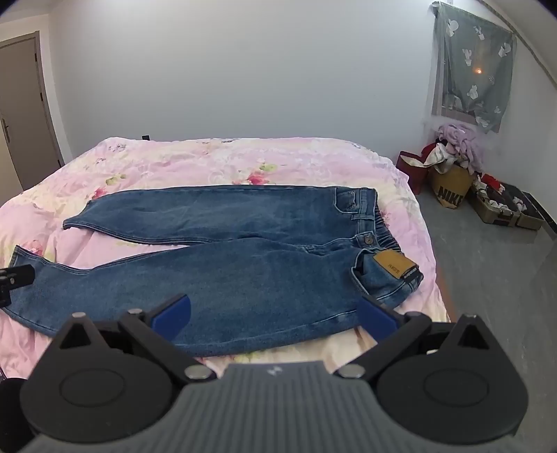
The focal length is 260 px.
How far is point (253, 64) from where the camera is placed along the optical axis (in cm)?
174.2

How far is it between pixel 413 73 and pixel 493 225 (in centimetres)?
143.0

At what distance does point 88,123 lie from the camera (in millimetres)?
2192

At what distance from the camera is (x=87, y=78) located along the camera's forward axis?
72.70 inches

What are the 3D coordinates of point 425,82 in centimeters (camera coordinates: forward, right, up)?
(159.9, 124.0, 124.6)

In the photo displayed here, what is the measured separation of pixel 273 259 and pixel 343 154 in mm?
563

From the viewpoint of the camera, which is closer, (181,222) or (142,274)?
(142,274)

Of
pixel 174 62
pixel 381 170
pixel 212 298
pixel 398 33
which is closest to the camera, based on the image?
pixel 212 298

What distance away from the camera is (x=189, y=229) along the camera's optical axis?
59.4 cm

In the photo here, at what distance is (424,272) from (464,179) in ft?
5.812

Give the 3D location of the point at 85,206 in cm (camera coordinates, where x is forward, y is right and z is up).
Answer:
(71.8, -65.8, 9.2)

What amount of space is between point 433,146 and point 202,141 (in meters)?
1.904

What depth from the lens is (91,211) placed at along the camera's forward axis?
2.110ft

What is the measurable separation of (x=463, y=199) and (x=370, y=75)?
1.354 metres

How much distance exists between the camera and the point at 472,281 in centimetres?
122.7

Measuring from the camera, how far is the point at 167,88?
75.62 inches

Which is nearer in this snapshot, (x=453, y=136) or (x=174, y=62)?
(x=453, y=136)

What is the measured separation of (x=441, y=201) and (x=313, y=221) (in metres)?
1.793

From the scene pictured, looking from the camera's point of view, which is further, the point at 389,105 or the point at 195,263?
the point at 389,105

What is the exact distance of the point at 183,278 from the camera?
477mm

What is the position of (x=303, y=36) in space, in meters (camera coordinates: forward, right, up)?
(1.546, 0.213, 1.500)

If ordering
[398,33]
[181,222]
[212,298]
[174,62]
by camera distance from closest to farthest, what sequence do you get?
1. [212,298]
2. [181,222]
3. [398,33]
4. [174,62]

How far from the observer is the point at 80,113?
2.114m
